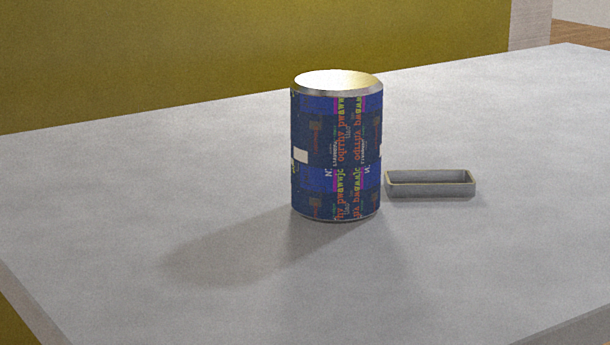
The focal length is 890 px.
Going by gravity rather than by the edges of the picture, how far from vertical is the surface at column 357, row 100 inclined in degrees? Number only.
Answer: 0
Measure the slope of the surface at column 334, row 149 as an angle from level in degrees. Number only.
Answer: 90
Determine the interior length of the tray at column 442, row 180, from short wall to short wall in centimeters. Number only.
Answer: 7.1
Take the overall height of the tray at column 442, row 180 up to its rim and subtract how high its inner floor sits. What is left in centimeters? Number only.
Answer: 1.0
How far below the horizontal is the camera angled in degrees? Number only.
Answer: 19
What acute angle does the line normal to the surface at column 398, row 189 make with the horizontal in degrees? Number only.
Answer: 0
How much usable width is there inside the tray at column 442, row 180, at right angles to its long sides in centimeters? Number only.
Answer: 3.4
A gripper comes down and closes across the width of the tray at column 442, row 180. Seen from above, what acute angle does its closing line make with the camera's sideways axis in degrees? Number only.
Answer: 89
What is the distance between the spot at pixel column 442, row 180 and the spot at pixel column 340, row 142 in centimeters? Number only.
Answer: 15.2
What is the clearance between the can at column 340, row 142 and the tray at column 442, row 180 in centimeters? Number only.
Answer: 1.6
